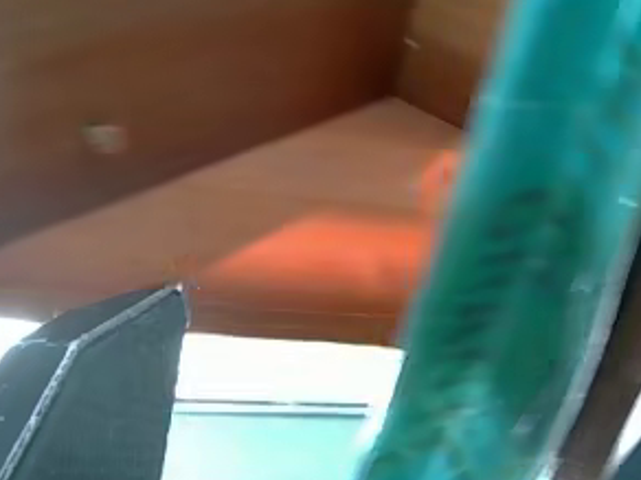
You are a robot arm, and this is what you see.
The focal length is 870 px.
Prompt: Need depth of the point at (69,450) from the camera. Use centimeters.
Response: About 7.4 cm

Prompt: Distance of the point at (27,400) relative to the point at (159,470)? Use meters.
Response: About 0.028 m

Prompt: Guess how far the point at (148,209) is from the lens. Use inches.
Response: About 8.7 in

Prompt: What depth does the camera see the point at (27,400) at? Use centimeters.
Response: About 7.3 cm

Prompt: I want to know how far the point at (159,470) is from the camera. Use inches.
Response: About 3.9 in

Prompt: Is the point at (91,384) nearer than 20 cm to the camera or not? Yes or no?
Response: Yes

